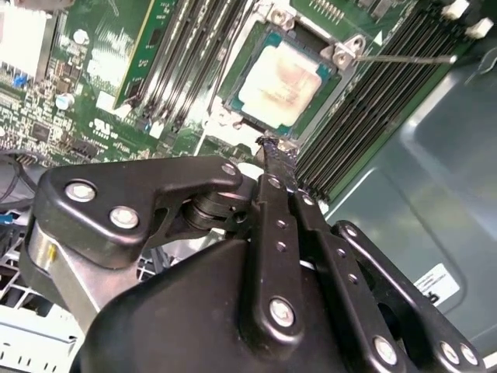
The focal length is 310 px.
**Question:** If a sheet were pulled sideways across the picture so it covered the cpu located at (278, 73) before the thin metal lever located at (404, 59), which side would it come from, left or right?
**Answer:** Left.

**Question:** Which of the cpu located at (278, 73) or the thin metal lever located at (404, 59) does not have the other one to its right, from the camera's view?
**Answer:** The thin metal lever.

